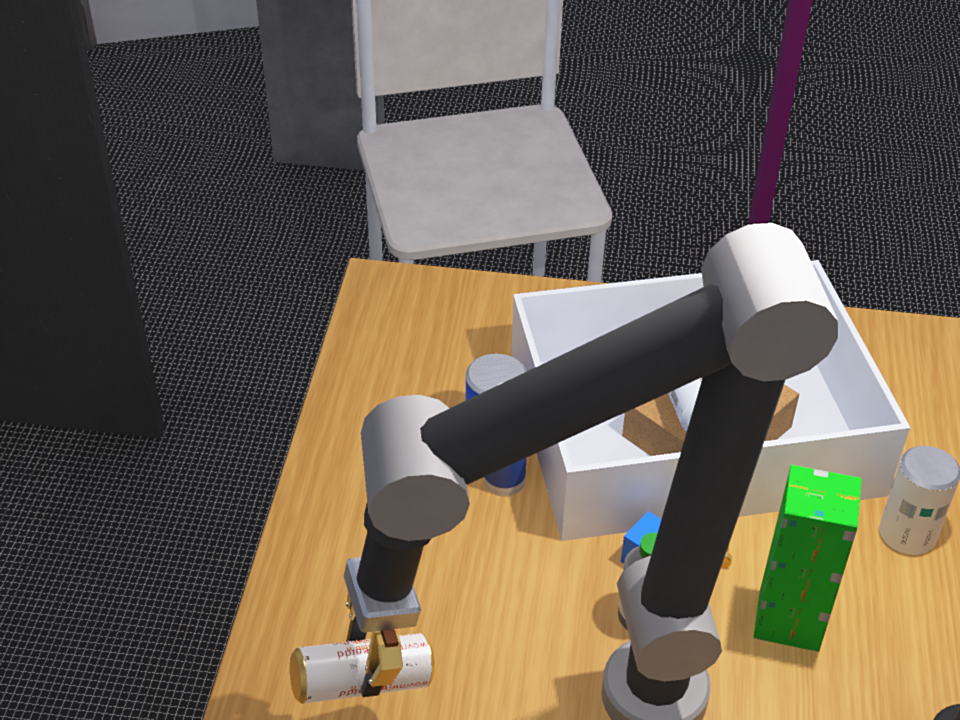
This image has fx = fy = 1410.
Measured point to point, the can at pixel (919, 500) and the box at pixel (807, 557) are 21 cm apart.
To fit around the box at pixel (807, 557), the fingers should spread 8 cm.
From where the picture was taken, the box at pixel (807, 557) is about 143 cm away.
